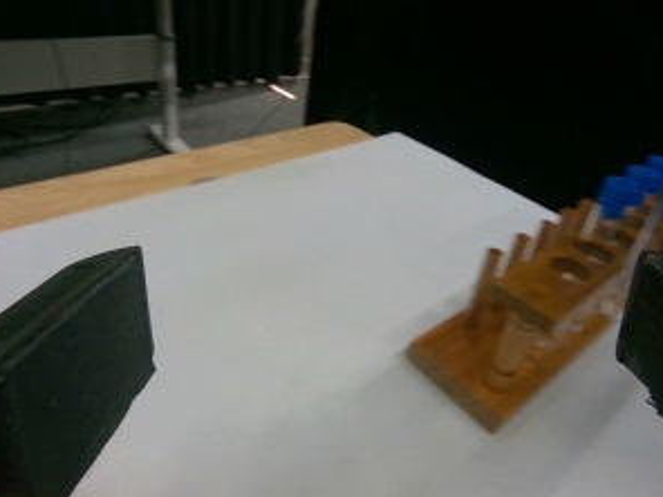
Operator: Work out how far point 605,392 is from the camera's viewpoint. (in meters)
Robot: around 0.299 meters
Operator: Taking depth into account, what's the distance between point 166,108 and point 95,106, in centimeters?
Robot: around 50.7 centimeters
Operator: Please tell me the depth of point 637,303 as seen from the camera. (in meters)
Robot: around 0.082 meters
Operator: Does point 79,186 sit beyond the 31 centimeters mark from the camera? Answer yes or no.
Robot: yes
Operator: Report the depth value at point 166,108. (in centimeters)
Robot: around 173.1 centimeters
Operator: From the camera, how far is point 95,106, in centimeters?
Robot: around 202.9 centimeters
